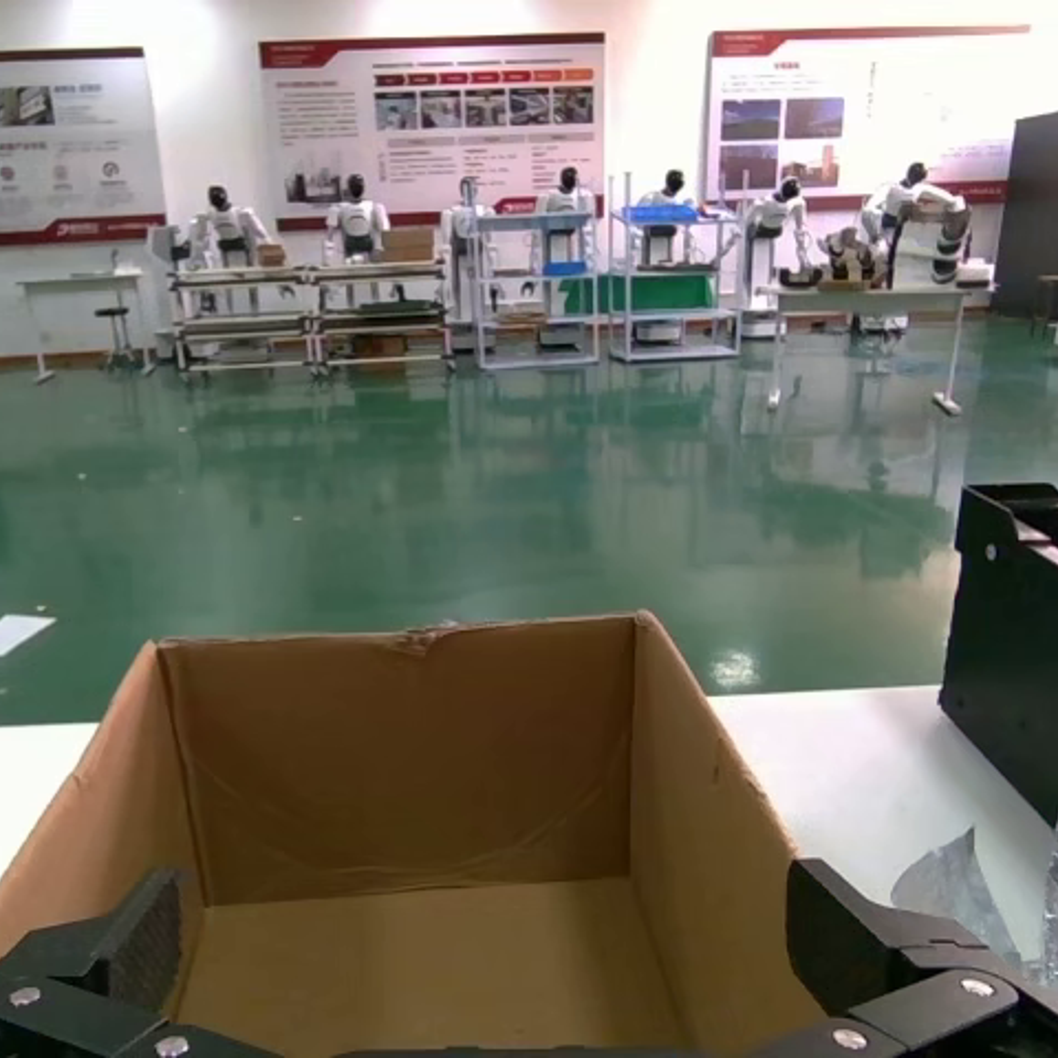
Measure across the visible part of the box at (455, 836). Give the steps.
True size ≈ 24.5 cm
Endpoints: (28, 841), (784, 833)
Apparent size = √((784 - 28)² + (841 - 833)²) = 756 px
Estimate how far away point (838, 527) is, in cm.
312.6
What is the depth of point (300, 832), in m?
0.450
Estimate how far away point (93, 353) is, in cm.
659.3
